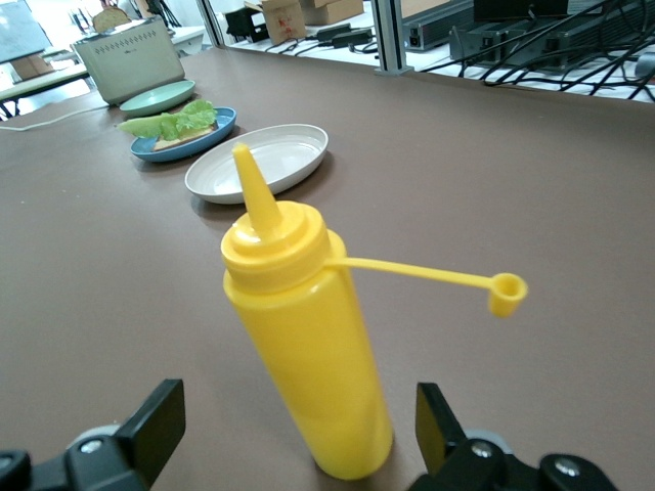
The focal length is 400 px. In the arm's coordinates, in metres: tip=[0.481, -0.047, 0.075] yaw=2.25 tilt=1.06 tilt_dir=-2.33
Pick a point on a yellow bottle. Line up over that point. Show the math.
Yellow bottle: pixel (307, 348)
Where the gripper would land: (303, 391)
Gap right in the image: about 0.010 m
Gap up in the image: about -0.003 m
Image right, in the arm's axes = (cos(yaw), sin(yaw)) = (cos(2.25), sin(2.25)) = (-0.628, 0.778)
Image up, in the arm's axes = (-sin(yaw), cos(yaw)) = (-0.778, -0.628)
Move = gap right * image right + gap up * image up = 0.010 * (-0.628, 0.778) + (-0.003) * (-0.778, -0.628) = (-0.004, 0.010) m
Target = tip + move = (0.481, -0.047) + (-0.004, 0.010) = (0.477, -0.037) m
Length of the move = sqrt((-0.004)^2 + 0.010^2) = 0.011 m
Lined up already (within 0.02 m)? 0.011 < 0.02, so yes
